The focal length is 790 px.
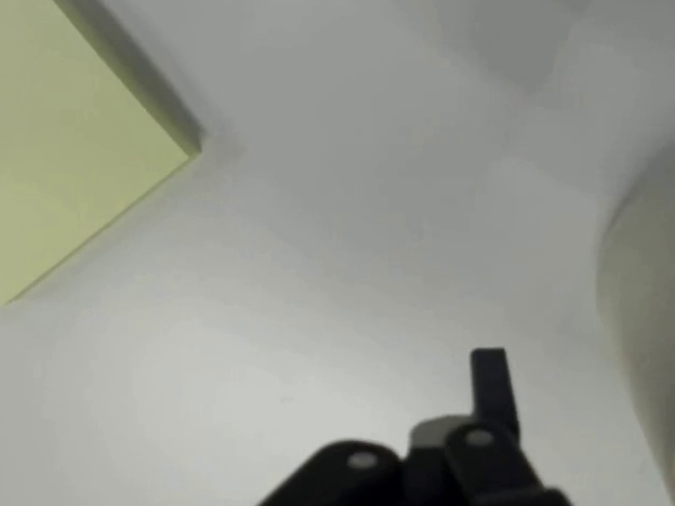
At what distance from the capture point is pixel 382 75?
219 millimetres

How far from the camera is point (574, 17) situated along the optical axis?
20.5cm

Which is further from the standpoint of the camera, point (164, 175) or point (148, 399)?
point (148, 399)

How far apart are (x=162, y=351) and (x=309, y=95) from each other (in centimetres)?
9.5

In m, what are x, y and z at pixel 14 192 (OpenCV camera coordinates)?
(-0.088, -0.016, 0.234)

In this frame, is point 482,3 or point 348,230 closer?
point 482,3

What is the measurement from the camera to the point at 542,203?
0.22 m

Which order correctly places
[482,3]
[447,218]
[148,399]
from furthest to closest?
[148,399] > [447,218] > [482,3]

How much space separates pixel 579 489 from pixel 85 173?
18.0 centimetres

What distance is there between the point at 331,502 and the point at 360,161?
0.439 ft

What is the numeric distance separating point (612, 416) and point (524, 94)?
0.349 ft

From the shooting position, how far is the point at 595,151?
215mm

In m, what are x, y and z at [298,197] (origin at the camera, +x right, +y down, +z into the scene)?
(-0.011, -0.016, 0.235)

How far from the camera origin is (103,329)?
0.26m

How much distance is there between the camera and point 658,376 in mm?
148

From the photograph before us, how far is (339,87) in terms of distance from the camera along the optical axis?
8.75 inches

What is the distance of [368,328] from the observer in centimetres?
24.5

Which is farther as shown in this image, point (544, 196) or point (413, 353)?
point (413, 353)

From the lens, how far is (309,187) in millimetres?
233

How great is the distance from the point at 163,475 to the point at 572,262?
0.504 feet

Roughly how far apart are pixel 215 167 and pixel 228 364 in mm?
63

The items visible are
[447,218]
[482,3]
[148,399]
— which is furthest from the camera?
[148,399]

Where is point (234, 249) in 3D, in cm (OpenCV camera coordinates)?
(-3.0, -0.1, 24.3)
